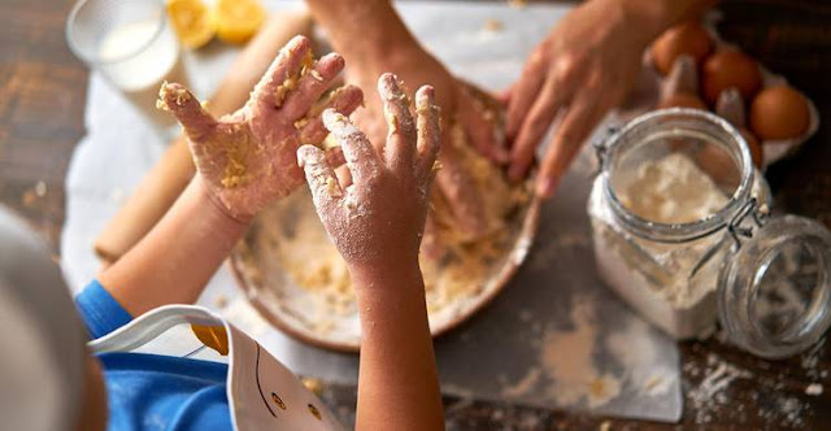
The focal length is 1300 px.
Operator: What distance separates the wooden rolling pin @ (179, 153) from the egg carton @ (769, 78)?
Robot: 0.58 meters.
Operator: Please tell me the depth of the wooden rolling pin as seen from the camera.
Robot: 1.24 meters.
Operator: How far away from the viewer does the egg carton sit?
Robot: 1.27 meters.
Operator: distance from camera to the spot at (430, 125)?
Robot: 0.95 meters.
Operator: Is the spot at (273, 94) or the spot at (634, 308) the nearer one?
Robot: The spot at (273, 94).
Operator: The brown egg @ (779, 113) — depth?
Robot: 1.20 meters.
Operator: Quick one: depth of the spot at (578, 327)?
Robot: 1.22 meters.
